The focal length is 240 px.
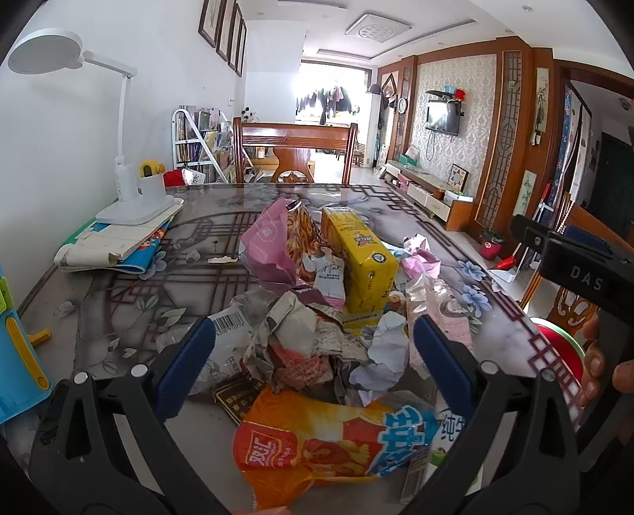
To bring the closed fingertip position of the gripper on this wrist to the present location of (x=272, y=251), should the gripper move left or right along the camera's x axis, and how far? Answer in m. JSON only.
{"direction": "left", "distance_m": 0.029}

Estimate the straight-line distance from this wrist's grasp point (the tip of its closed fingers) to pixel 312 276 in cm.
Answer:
7.7

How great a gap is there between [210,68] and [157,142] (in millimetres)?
1000

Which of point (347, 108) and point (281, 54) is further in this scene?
point (347, 108)

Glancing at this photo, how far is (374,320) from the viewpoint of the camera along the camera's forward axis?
0.735 feet

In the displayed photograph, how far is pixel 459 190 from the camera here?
254.8 cm

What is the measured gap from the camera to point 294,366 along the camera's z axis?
0.131 m

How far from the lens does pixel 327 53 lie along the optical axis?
11.936 feet

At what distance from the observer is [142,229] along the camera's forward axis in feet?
1.246

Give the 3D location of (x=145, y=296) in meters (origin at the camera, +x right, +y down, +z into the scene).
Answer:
(-0.235, 0.065, 0.273)

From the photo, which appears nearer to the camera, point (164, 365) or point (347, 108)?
point (164, 365)

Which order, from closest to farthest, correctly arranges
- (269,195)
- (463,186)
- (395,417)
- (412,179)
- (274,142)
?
(395,417) → (269,195) → (274,142) → (463,186) → (412,179)

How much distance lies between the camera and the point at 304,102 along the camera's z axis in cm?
451.4

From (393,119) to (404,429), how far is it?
4.872 metres

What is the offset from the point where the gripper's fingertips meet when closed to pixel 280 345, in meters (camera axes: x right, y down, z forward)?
(-0.020, 0.021, 0.002)

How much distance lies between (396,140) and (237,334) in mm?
4597

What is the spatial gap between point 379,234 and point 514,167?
2.290 meters

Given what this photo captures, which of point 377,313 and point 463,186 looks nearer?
point 377,313

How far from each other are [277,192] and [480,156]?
2665 millimetres

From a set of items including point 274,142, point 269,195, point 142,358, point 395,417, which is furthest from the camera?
point 274,142

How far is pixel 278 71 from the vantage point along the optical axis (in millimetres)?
2838

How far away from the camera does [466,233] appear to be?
2.423 meters

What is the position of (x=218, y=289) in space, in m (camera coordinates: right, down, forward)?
(-0.129, 0.055, 0.306)

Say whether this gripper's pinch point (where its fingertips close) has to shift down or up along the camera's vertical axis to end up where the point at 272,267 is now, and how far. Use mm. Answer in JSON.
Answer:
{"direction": "up", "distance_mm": 22}

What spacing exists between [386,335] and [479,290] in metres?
0.277

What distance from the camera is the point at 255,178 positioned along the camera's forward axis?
1642 mm

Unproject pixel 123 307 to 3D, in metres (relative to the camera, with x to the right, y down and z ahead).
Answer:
(-0.259, 0.079, 0.246)
